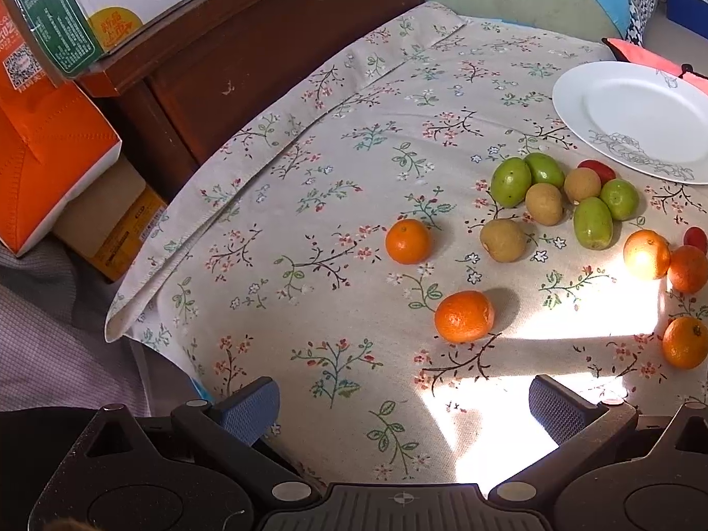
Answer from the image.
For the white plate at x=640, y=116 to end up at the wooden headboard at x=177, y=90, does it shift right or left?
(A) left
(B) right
(A) left
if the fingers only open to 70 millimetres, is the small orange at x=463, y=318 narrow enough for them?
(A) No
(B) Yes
(B) Yes
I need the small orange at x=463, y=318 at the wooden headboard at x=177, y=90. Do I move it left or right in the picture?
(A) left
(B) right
(A) left
